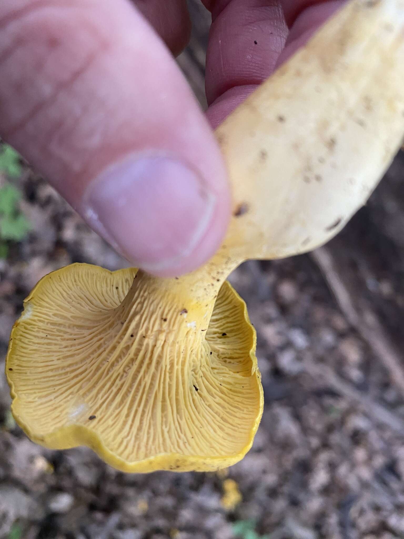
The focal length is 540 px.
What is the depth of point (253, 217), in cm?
7.0
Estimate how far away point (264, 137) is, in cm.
6.9
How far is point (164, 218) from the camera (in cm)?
7.1
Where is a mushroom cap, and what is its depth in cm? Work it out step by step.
Location: (133, 375)
Endpoints: (10, 339), (260, 414)
Size in pixels = sqrt((260 - 10)**2 + (414 - 339)**2) = 261 px
True size ~ 4.3 cm
Distance = focal length * true size / size in pixels = 540 * 4.3 / 261 = 8.9 cm
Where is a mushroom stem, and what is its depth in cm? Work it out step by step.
Location: (176, 297)
Endpoints: (116, 318), (240, 261)
Size in pixels = sqrt((240 - 116)**2 + (318 - 261)**2) = 136 px
True size ~ 2.1 cm
Distance = focal length * true size / size in pixels = 540 * 2.1 / 136 = 8.3 cm
